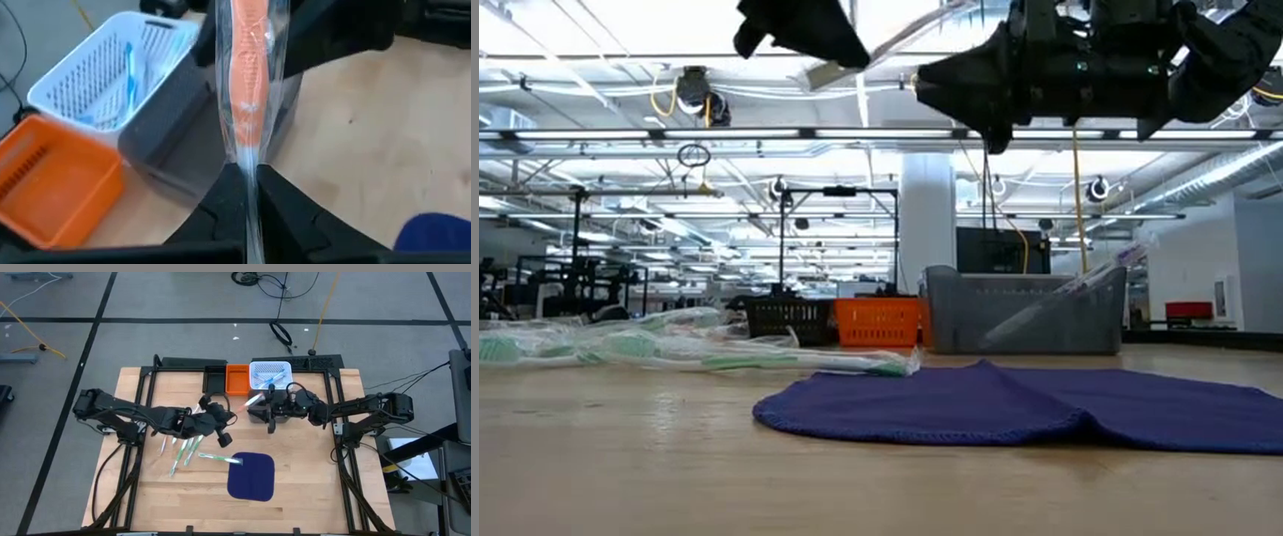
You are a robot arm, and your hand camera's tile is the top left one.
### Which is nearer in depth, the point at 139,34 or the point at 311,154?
the point at 311,154

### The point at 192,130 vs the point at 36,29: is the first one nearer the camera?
yes

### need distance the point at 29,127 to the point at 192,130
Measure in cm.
19.5 cm

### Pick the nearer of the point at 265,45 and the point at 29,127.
the point at 265,45

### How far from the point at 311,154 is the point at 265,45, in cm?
31.4 cm

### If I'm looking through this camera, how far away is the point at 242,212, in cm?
7.5 cm

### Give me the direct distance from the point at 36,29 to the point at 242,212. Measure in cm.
252.4 cm

